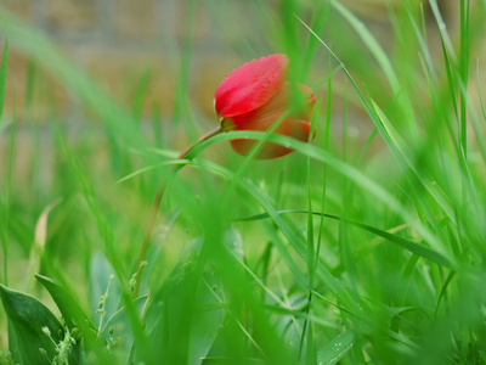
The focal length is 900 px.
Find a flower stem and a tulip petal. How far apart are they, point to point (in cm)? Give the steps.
Flower stem: at (158, 202), depth ≈ 46.8 cm
Tulip petal: at (277, 110), depth ≈ 48.4 cm
Gap in the image plane ≈ 7.8 cm
Depth gap = 48.4 - 46.8 = 1.6 cm
Total distance = sqrt(gap in the image plane^2 + depth gap^2) = sqrt(7.8^2 + 1.6^2) = 8.0 cm
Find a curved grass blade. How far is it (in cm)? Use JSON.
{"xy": [374, 230], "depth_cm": 41.1}
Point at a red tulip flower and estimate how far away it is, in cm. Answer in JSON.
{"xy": [264, 105], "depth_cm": 48.5}
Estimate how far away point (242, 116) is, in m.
0.49
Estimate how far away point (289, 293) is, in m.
0.54
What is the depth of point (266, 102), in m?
0.48
